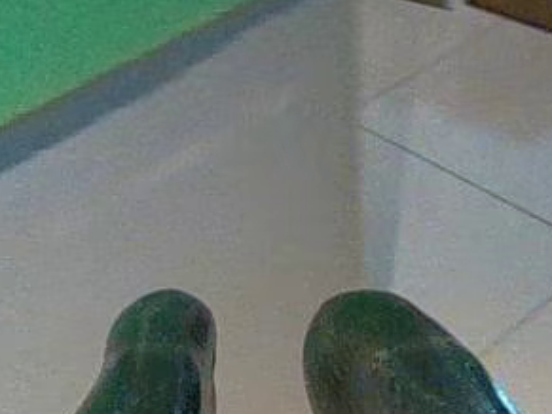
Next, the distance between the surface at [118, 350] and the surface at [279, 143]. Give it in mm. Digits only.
469

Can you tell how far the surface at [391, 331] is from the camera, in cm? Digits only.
8.7

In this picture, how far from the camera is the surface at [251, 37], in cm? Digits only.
48.5

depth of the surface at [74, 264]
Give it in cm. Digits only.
47.2

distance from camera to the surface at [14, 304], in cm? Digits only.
45.5

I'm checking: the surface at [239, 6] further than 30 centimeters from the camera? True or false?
True.

